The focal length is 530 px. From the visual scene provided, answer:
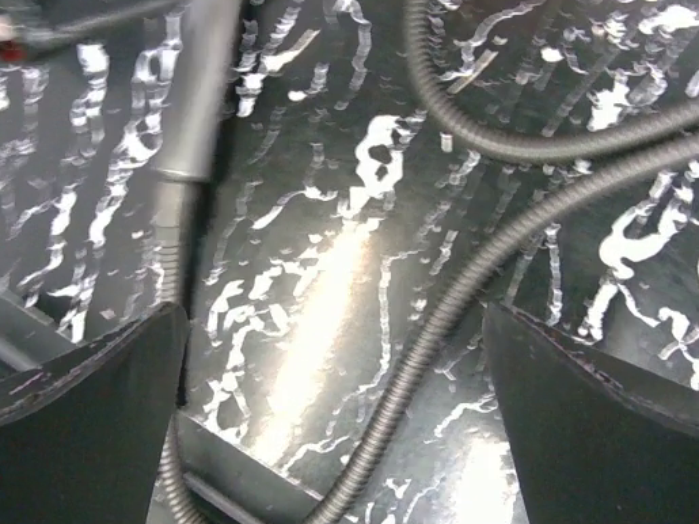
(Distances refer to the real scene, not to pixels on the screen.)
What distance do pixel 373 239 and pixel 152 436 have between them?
7.01 inches

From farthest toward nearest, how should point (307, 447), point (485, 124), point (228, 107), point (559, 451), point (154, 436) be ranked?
point (228, 107), point (307, 447), point (485, 124), point (154, 436), point (559, 451)

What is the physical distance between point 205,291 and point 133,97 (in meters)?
0.139

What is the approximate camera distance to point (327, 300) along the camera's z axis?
0.950 feet

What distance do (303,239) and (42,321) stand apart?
0.197m

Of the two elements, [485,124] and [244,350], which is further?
[244,350]

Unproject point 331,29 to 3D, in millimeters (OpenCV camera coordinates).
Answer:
(-10, -133, 298)

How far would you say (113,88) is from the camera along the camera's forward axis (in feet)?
1.132

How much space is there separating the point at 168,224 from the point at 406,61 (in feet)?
0.530

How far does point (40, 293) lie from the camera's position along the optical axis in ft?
1.162

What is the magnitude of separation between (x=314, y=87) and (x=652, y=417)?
0.265 m

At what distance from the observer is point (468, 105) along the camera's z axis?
0.891 ft

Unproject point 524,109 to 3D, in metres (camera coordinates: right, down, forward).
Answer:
(0.087, -0.076, 0.263)

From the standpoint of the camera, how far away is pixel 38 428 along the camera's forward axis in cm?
7.8

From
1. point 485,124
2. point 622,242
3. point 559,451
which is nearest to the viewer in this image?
point 559,451

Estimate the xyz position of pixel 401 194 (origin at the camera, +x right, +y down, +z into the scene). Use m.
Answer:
(0.027, -0.035, 0.280)

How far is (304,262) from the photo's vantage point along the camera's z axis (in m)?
0.295

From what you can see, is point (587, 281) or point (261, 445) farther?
point (261, 445)

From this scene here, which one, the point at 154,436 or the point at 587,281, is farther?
the point at 587,281

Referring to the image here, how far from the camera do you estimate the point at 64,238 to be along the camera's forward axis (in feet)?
1.150

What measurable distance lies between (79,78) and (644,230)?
1.171ft

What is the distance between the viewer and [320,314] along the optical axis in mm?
290

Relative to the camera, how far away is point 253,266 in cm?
30.5
